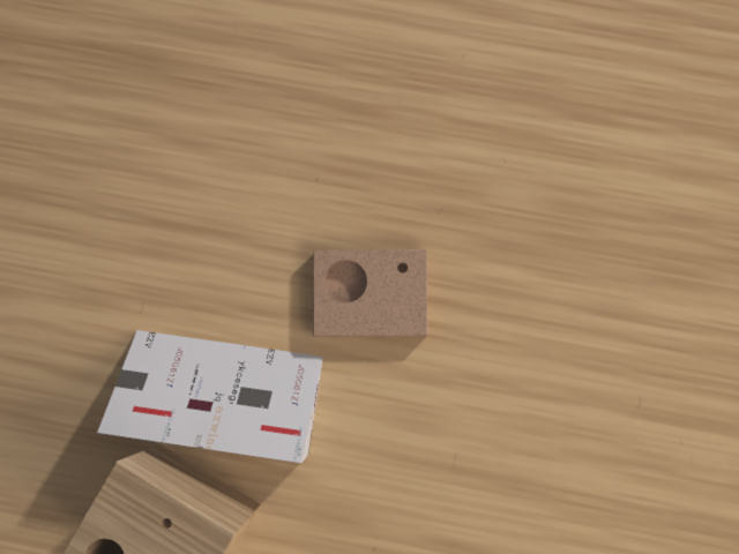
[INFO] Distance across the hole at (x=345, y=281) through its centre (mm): 23
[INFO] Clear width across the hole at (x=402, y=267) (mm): 6
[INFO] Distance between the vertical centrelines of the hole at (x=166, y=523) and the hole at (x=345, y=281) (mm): 135
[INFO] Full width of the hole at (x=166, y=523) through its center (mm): 5
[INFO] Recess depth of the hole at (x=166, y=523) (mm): 4
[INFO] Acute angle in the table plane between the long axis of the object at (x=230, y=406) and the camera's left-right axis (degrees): 8
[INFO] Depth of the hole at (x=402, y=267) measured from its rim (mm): 4
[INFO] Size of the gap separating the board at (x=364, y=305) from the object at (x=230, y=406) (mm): 10
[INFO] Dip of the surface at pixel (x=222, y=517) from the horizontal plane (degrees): 90
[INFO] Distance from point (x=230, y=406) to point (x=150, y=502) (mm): 64
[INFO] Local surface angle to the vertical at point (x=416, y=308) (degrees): 90
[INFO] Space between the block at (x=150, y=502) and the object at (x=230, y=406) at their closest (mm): 6
